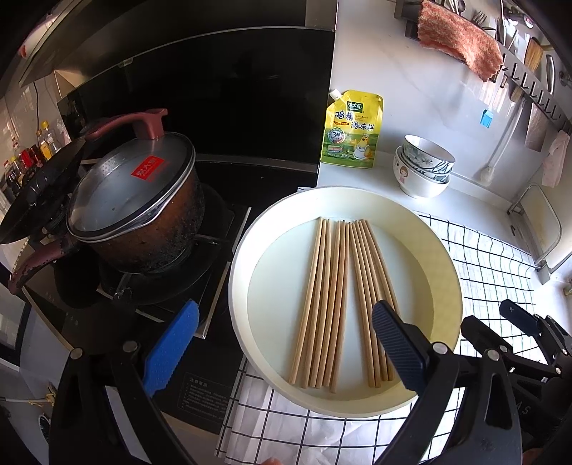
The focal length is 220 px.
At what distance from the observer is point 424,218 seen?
1.175ft

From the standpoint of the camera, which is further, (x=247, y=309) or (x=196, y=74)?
(x=196, y=74)

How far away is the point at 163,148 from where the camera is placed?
0.213 metres

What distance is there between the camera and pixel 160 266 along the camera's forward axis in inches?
9.28

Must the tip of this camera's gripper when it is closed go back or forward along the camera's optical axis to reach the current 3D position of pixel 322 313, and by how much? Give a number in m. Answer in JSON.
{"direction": "forward", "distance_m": 0.115}

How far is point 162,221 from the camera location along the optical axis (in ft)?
0.643

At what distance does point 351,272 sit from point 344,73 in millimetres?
381

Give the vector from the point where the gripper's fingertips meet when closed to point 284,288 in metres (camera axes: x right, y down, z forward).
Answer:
(-0.002, 0.026, 0.136)

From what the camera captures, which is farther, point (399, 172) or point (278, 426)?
point (399, 172)

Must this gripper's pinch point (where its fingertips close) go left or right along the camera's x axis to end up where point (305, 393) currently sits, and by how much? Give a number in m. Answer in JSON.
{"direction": "right", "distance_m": 0.022}

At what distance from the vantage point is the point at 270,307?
252mm

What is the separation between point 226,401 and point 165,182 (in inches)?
9.80

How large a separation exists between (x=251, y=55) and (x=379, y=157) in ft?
1.169

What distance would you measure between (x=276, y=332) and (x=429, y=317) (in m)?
0.210

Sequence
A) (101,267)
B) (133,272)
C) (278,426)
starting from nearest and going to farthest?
1. (278,426)
2. (133,272)
3. (101,267)

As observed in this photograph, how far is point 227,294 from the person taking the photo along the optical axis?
27.8 centimetres

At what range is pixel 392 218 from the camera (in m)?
0.303

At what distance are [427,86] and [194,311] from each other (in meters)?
0.531

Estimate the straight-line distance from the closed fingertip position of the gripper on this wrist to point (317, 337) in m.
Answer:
0.130

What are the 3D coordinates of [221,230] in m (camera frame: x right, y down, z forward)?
(-0.088, -0.013, 0.291)

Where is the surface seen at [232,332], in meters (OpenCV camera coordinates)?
(-0.066, 0.115, 0.249)

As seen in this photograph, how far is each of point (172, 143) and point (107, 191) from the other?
98 mm

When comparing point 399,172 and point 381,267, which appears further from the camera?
point 399,172

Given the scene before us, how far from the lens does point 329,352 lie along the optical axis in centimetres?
22.0

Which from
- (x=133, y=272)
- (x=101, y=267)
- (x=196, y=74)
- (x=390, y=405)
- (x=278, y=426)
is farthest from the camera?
(x=196, y=74)

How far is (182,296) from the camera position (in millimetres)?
270

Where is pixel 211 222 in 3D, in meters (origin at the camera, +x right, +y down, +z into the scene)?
(-0.104, -0.024, 0.295)
